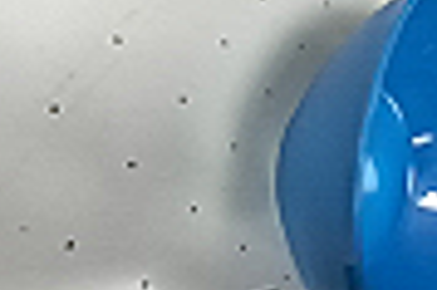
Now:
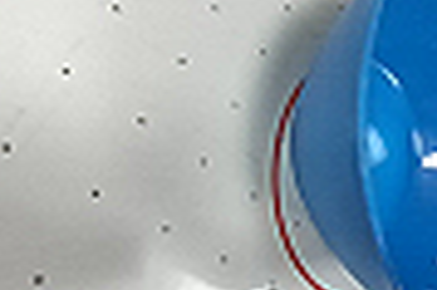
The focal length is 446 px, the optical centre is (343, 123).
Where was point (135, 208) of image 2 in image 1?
[165, 185]
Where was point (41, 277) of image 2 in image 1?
[72, 242]
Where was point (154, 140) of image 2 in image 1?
[191, 119]
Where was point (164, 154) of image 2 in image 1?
[198, 134]
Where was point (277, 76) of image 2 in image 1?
[310, 70]
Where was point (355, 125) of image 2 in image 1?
moved
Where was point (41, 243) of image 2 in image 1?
[75, 208]
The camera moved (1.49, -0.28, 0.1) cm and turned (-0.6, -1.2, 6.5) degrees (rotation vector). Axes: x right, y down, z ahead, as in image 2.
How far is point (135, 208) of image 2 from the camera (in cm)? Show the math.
In image 1: (165, 185)
Lens distortion: small
Corrected for the turn = (165, 185) rotated by (0.6, 1.2, -6.5) degrees = (184, 199)
Shift in x = 184 - 135 = 49 px
Pixels from centre = 184 - 343 = -159 px
Depth = (focal length * move right - pixels from centre * move ahead) / shift = (446 * 1.49 - (-159) * 0.1) / 49 = (664.54 - (-15.9)) / 49 = 680.44 / 49 = 13.9 cm
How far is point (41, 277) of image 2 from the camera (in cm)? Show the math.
In image 1: (72, 242)
Lens distortion: small
Corrected for the turn = (72, 242) rotated by (0.6, 1.2, -6.5) degrees = (100, 265)
Shift in x = 100 - 41 = 59 px
Pixels from centre = 100 - 343 = -243 px
Depth = (focal length * move right - pixels from centre * move ahead) / shift = (446 * 1.49 - (-243) * 0.1) / 59 = (664.54 - (-24.3)) / 59 = 688.84 / 59 = 11.7 cm
